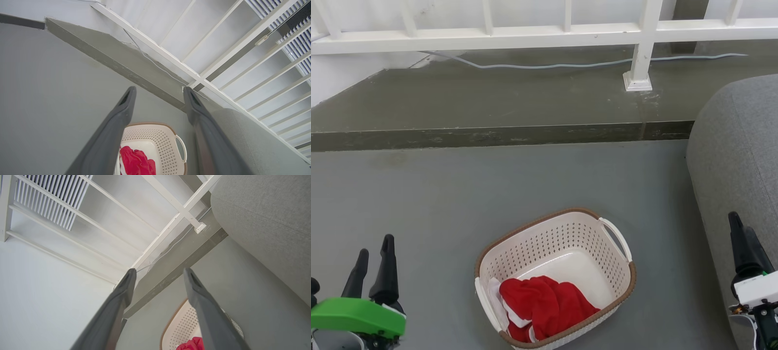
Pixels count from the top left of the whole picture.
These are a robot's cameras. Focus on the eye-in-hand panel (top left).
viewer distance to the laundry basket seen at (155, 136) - 57.7 cm
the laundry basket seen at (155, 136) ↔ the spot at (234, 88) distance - 85.7 cm
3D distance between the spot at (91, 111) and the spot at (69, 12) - 58.3 cm
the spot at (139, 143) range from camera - 55.8 cm
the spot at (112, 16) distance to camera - 71.1 cm
